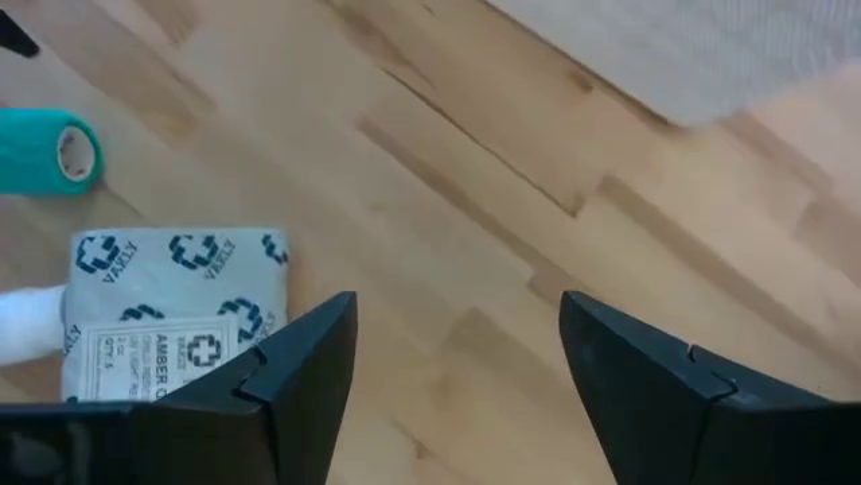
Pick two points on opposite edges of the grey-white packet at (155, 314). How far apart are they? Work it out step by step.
True size: about 11.4 cm
Edge pixels: (61, 314), (285, 314)
Apparent size = 285 - 61 = 224 px
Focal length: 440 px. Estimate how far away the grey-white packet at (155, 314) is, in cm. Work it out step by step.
Depth = focal length * true size / apparent size = 440 * 11.4 / 224 = 22.4 cm
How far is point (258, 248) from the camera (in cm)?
24.7
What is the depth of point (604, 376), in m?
0.086
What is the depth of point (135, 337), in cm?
22.9
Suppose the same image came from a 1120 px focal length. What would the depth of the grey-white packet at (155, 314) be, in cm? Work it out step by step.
Depth = focal length * true size / apparent size = 1120 * 11.4 / 224 = 57.0 cm
